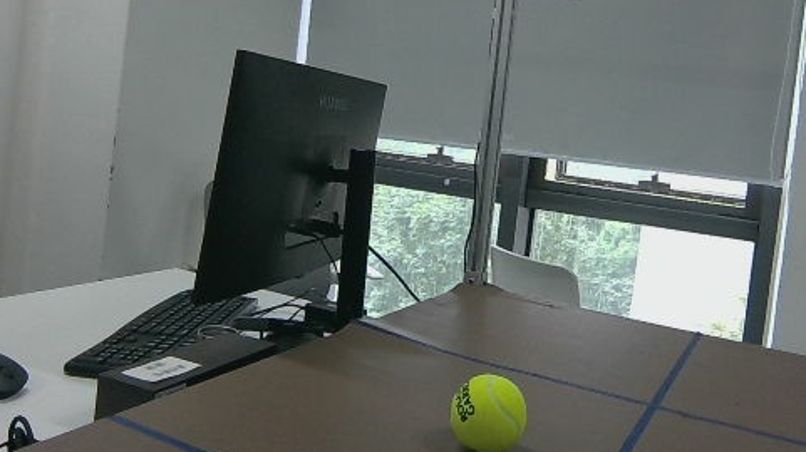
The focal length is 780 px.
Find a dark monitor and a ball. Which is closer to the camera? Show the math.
Dark monitor: at (289, 211), depth ≈ 110.3 cm
Ball: at (486, 404), depth ≈ 67.7 cm
Comparison: 67.7 < 110.3
Closer to the camera: ball
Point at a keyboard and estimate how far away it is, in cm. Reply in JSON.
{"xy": [163, 328], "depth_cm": 119.8}
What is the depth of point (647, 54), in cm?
242.1
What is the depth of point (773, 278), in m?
2.34
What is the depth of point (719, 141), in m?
2.34
